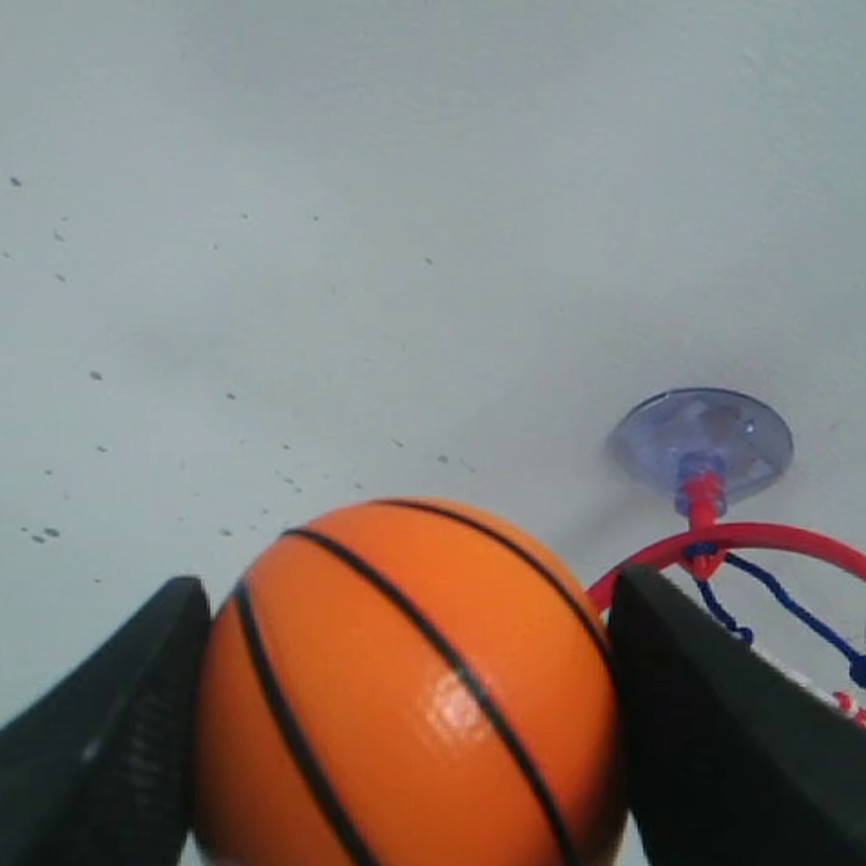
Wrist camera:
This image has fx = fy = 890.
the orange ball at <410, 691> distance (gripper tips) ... 2.2 centimetres.
